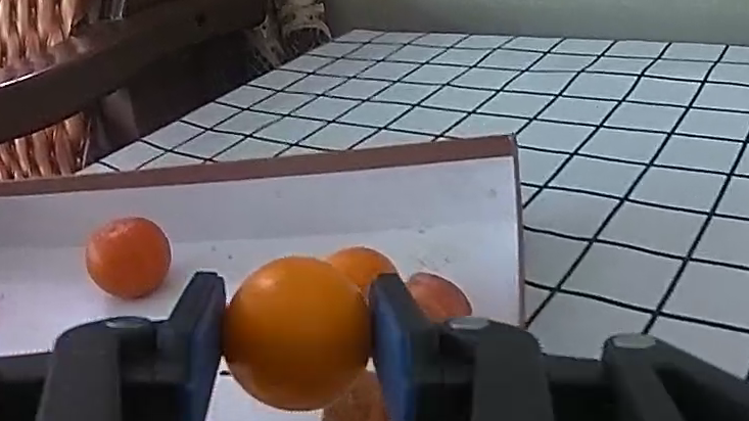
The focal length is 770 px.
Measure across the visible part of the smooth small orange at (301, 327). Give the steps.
Actual size ~ 2.7 cm
Edge pixels: (244, 389), (347, 278)
Apparent size = sqrt((347 - 244)**2 + (389 - 278)**2) = 151 px
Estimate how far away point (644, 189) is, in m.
0.36
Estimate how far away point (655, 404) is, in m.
0.07
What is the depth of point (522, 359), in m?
0.09
